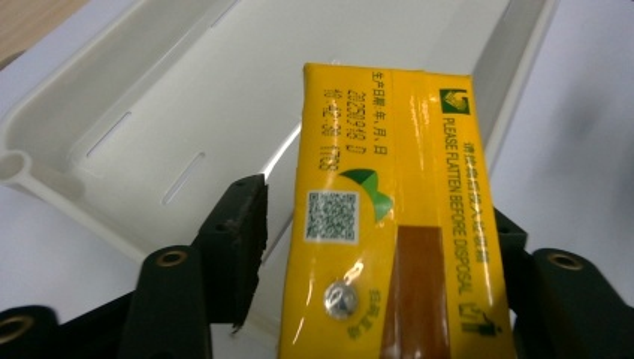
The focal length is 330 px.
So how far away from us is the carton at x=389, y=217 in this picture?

About 2.5 inches from the camera.

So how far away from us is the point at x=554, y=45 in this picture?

About 9.0 inches from the camera.

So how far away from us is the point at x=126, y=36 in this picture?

About 7.2 inches from the camera.

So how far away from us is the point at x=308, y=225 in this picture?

About 2.5 inches from the camera.

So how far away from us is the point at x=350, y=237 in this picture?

About 2.4 inches from the camera.

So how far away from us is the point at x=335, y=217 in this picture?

About 2.5 inches from the camera.

